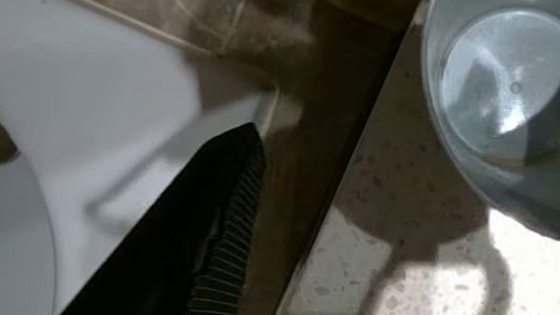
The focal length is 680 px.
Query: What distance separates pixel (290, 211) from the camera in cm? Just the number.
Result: 52.2
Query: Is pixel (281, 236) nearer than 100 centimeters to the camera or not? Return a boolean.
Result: true
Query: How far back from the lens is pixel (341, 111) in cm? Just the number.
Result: 51.2
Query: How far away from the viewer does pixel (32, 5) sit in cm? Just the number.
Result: 52.2
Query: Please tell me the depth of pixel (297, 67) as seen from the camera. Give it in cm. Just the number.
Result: 51.9
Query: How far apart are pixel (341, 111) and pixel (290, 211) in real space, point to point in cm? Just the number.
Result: 8.6
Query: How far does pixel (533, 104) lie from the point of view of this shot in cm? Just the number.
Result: 23.7
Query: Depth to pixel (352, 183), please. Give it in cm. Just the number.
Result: 25.2
